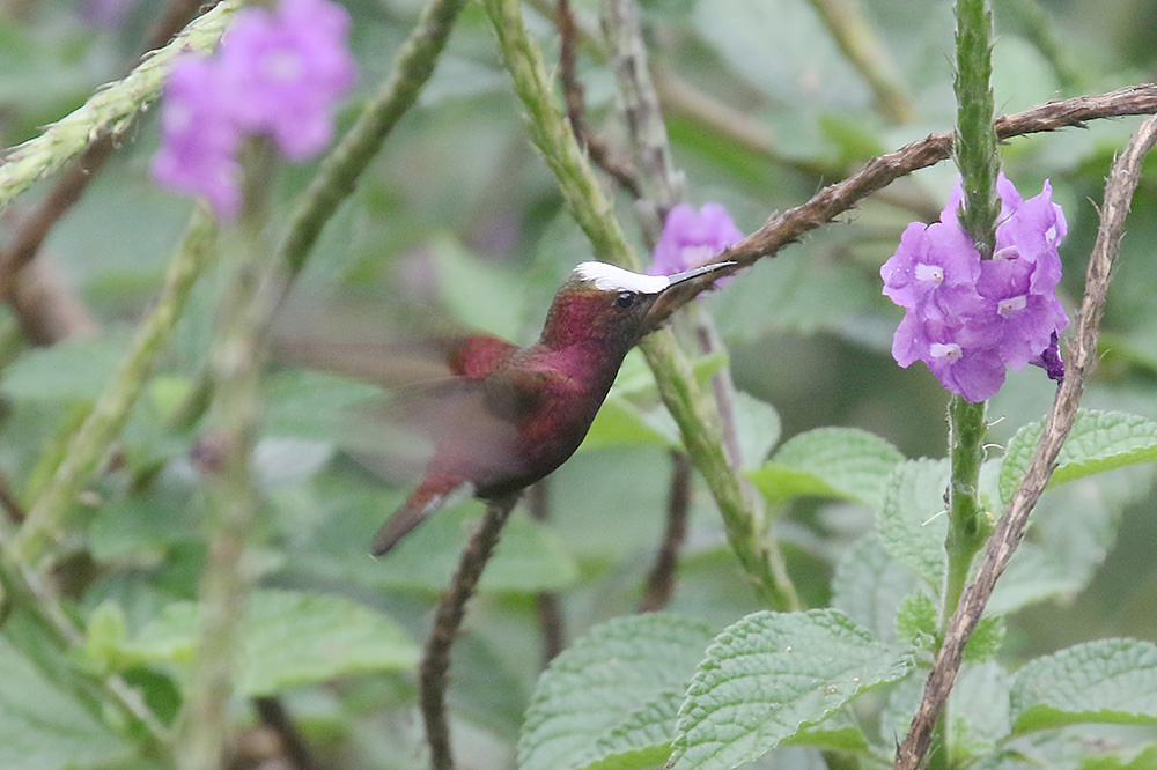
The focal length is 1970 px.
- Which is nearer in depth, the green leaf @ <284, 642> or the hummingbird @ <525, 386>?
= hummingbird
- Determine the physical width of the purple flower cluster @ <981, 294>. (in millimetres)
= 30
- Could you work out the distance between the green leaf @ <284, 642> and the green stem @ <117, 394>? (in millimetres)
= 56
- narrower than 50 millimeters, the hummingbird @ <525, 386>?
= yes
